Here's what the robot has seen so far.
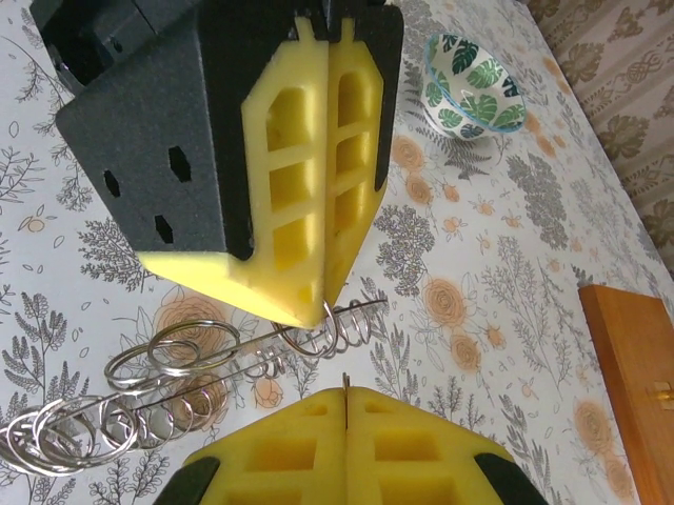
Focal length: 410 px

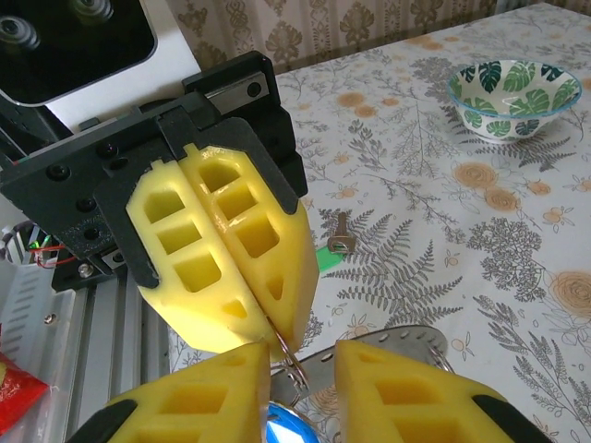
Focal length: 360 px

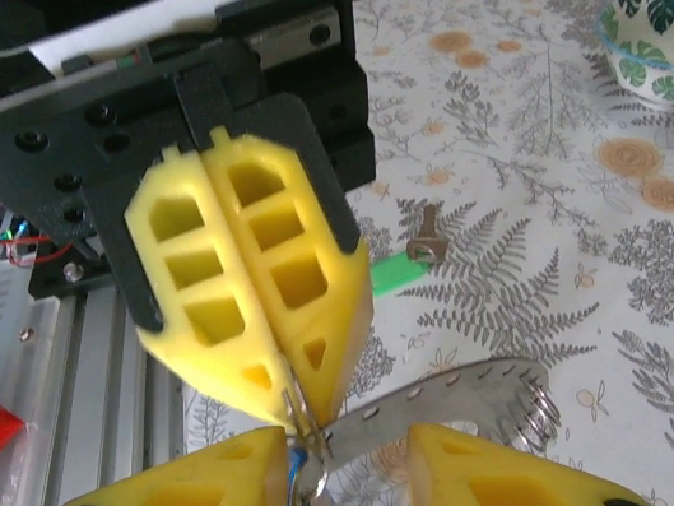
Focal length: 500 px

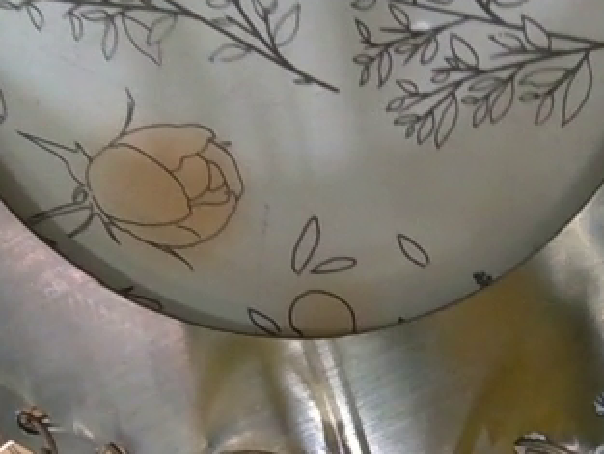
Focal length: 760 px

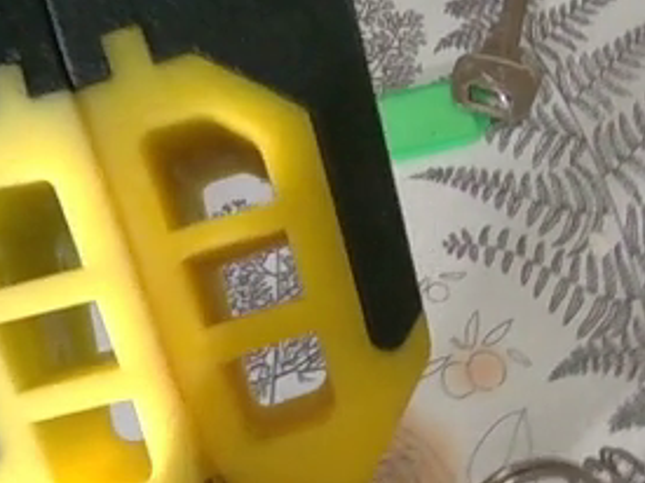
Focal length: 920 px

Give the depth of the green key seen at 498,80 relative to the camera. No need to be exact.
~28cm

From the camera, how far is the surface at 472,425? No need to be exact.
~24cm

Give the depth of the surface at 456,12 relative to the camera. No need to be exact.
~29cm

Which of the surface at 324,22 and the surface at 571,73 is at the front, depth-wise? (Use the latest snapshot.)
The surface at 324,22

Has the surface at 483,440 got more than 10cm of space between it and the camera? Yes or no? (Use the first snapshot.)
No

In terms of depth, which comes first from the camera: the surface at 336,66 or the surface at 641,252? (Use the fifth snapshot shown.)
The surface at 336,66

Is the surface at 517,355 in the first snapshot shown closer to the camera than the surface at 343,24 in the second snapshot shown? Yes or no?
Yes

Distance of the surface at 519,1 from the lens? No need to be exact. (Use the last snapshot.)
~29cm

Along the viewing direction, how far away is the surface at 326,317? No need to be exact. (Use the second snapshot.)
~28cm

